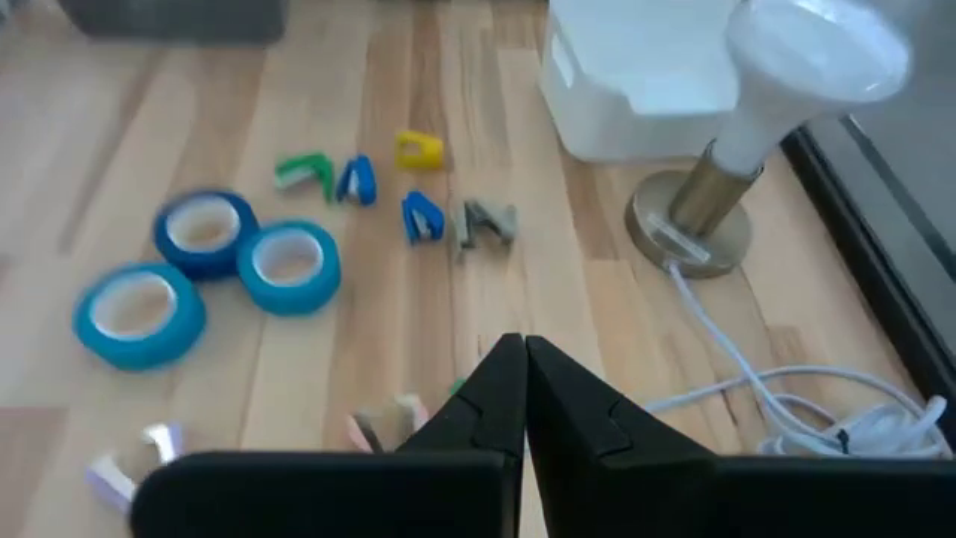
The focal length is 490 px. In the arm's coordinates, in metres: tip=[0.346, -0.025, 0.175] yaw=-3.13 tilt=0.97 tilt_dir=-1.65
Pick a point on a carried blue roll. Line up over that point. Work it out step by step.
Carried blue roll: at (206, 223)
Where the gripper would land: (454, 501)
Offset right in the image ≈ -0.171 m
Offset up in the image ≈ 0.161 m
Image right, in the arm's axes = (cos(yaw), sin(yaw)) = (cos(-3.13), sin(-3.13)) = (-1.000, -0.012)
Image up, in the arm's axes = (-sin(yaw), cos(yaw)) = (0.012, -1.000)
Move = offset right × image right + offset up × image up = -0.171 × (-1.000, -0.012) + 0.161 × (0.012, -1.000) = (0.173, -0.159) m
New position = tip + move = (0.346, -0.025) + (0.173, -0.159) = (0.519, -0.184) m
Length of the move = √(0.173² + (-0.159)²) = 0.235 m
Lined up before the move (within 0.02 m)? 0.235 ≥ 0.02, so no
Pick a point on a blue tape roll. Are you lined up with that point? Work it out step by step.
Blue tape roll: at (141, 311)
Where the gripper would land: (454, 501)
Offset right in the image ≈ -0.189 m
Offset up in the image ≈ 0.094 m
Image right, in the arm's axes = (cos(yaw), sin(yaw)) = (cos(-3.13), sin(-3.13)) = (-1.000, -0.012)
Image up, in the arm's axes = (-sin(yaw), cos(yaw)) = (0.012, -1.000)
Move = offset right × image right + offset up × image up = -0.189 × (-1.000, -0.012) + 0.094 × (0.012, -1.000) = (0.190, -0.092) m
New position = tip + move = (0.346, -0.025) + (0.190, -0.092) = (0.536, -0.117) m
Length of the move = √(0.190² + (-0.092)²) = 0.211 m
Lined up (within 0.02 m)? 0.211 ≥ 0.02, so no
